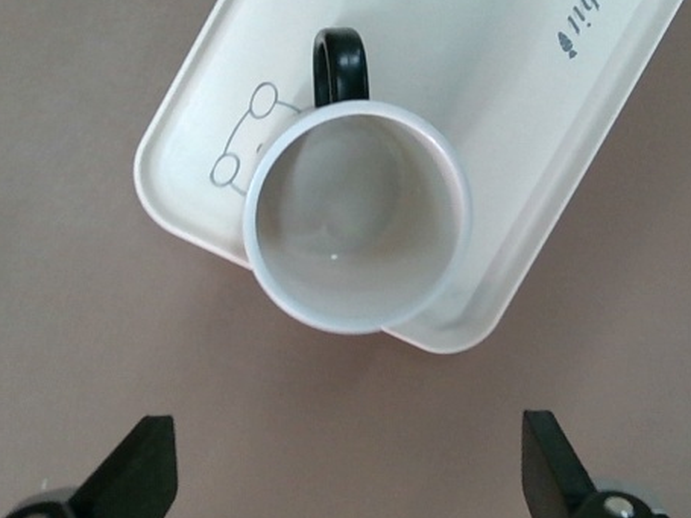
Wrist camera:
[request] Would you say the cup near (x=359, y=201) is less than 10 inches from the gripper's fingertips?
1) Yes
2) No
[reply] 1)
[request] Looking at the gripper, is the black handle near (x=339, y=49) off to its left or its right?
1) right
2) left
[reply] 2)
[request] Which way, up or down in its own camera frame, should the end effector shift to point directly at the black handle near (x=339, y=49)?
1) up
2) down
[reply] 1)
